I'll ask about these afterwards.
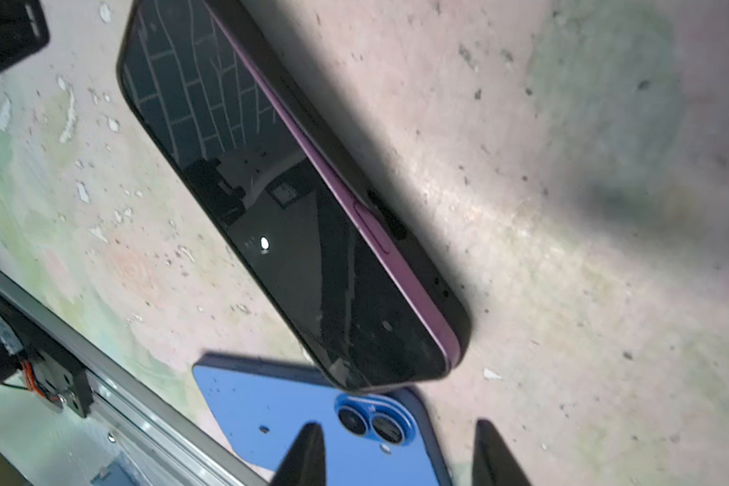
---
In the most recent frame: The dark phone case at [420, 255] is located 0.056 meters from the end effector's fingertips.
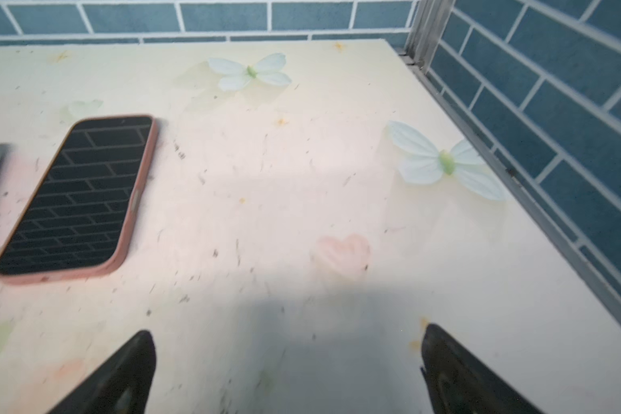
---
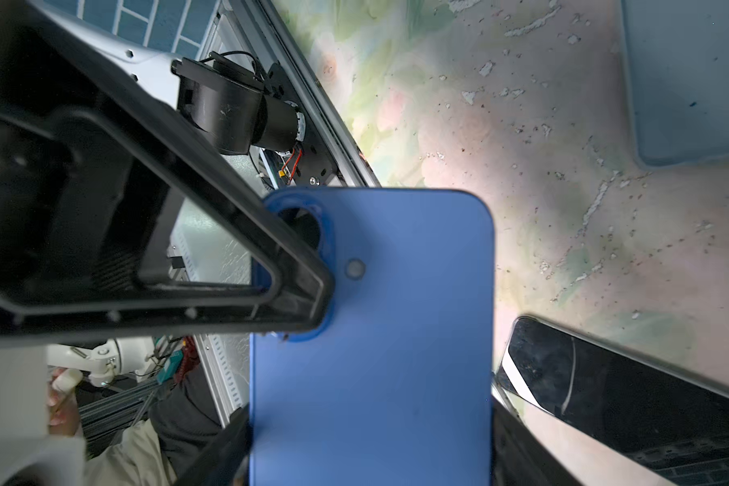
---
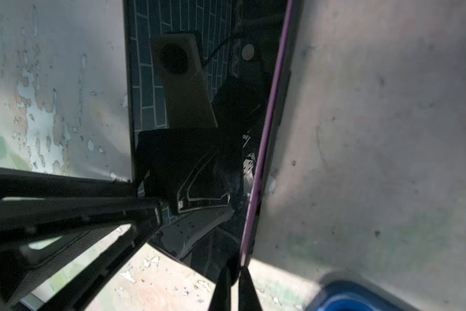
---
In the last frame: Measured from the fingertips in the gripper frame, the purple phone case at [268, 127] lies 0.017 meters right, 0.064 meters up and 0.019 meters forward.
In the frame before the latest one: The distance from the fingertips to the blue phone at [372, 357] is 0.025 meters.
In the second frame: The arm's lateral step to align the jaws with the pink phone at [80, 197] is 0.150 meters left.
